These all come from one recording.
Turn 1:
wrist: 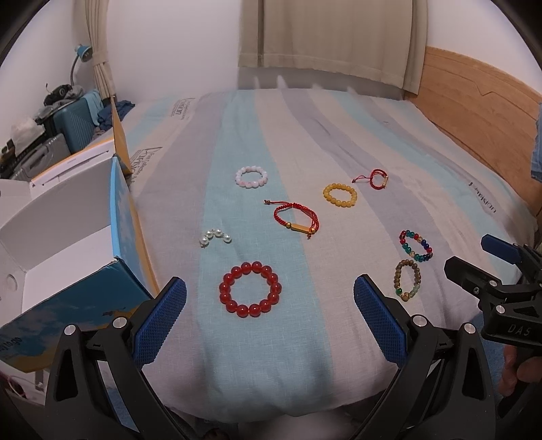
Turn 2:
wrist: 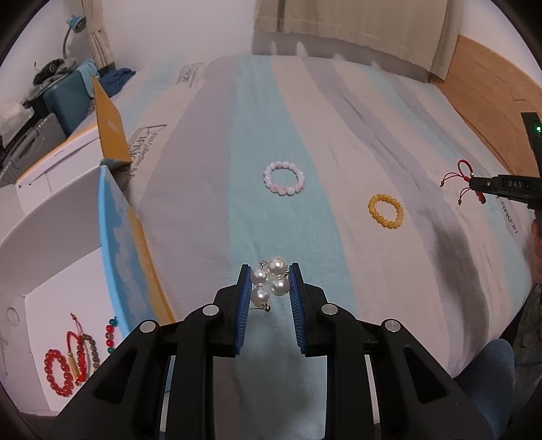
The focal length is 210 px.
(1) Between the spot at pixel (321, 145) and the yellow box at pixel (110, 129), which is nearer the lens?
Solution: yellow box at pixel (110, 129)
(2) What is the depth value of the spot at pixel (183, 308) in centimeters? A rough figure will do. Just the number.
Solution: 21
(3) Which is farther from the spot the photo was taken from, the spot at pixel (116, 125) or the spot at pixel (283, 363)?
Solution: spot at pixel (116, 125)
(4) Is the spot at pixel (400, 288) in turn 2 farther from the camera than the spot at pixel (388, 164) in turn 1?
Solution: Nope.
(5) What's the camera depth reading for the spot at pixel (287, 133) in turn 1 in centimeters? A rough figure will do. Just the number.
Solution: 62
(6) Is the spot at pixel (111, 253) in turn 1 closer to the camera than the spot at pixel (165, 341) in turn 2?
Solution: Nope.
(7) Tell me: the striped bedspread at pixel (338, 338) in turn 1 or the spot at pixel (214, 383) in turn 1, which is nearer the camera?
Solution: spot at pixel (214, 383) in turn 1
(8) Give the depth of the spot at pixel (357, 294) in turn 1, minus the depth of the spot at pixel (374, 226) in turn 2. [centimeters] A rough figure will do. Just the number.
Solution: -18
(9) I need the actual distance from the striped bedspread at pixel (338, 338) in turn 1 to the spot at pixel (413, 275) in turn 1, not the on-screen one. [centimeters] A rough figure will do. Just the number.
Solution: 15
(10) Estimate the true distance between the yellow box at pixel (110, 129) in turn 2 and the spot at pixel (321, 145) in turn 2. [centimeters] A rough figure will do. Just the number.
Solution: 39
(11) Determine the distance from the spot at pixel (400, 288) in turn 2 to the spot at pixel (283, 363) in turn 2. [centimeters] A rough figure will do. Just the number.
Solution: 18
